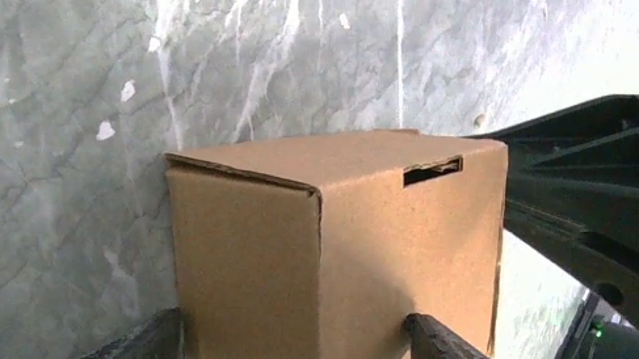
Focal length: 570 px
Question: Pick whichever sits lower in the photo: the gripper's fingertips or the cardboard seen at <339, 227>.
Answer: The gripper's fingertips

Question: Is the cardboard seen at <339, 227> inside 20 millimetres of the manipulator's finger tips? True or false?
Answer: False

